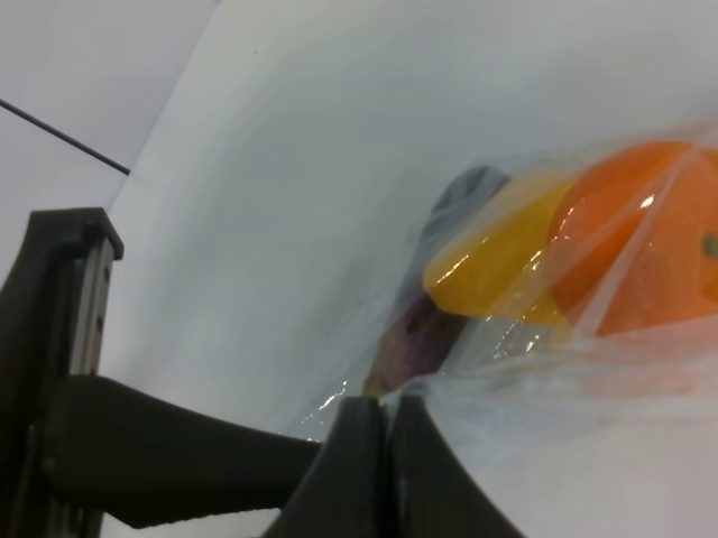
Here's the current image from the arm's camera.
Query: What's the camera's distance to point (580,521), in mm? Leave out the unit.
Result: 281
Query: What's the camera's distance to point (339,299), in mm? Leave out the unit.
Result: 439
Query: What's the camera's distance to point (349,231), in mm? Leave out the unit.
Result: 459
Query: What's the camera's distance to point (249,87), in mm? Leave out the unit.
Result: 626
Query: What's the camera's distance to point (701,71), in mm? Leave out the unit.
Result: 326
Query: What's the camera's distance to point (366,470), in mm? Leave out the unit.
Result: 91
